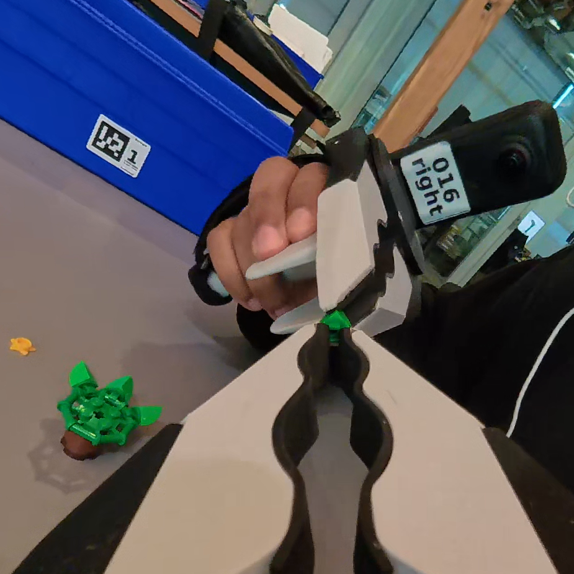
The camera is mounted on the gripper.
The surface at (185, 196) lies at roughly 45.6cm from the camera.
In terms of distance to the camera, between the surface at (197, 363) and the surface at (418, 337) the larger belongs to the surface at (418, 337).
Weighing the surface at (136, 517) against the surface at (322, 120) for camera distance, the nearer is the surface at (136, 517).
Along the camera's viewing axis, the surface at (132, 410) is 21.1cm out.
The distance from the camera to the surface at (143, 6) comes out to 162.4cm.
